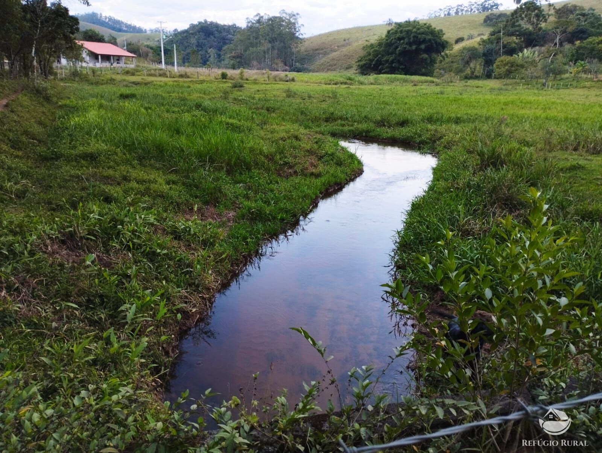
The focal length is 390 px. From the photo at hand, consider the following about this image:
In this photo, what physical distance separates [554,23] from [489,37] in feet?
22.4

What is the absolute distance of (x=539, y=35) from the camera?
4566cm

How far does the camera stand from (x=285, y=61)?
7062cm

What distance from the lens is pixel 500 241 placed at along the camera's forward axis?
16.5ft

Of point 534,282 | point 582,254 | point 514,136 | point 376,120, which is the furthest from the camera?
point 376,120

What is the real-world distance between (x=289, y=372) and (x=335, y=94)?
65.4 ft

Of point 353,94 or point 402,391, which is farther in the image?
point 353,94

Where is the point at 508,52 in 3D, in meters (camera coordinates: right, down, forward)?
(23.56, -19.80, 44.50)

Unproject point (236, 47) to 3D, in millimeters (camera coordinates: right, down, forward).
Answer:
(-12143, -33403, 73188)

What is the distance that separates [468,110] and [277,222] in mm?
12333

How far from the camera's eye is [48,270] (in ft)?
12.3

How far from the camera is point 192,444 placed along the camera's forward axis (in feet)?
7.11

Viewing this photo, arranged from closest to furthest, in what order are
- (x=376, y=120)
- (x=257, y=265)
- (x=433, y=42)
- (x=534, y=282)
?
(x=534, y=282)
(x=257, y=265)
(x=376, y=120)
(x=433, y=42)

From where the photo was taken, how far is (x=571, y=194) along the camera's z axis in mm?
6016

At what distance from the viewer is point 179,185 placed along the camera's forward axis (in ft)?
22.1

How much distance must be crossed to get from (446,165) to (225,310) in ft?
21.3

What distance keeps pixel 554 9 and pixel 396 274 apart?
64092mm

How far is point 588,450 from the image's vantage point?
6.06ft

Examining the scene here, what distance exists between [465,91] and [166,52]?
2182 inches

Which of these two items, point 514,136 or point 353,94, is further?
point 353,94

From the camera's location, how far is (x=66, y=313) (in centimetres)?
349

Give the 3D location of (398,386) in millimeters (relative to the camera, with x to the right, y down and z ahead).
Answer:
(840, 1378, 3367)
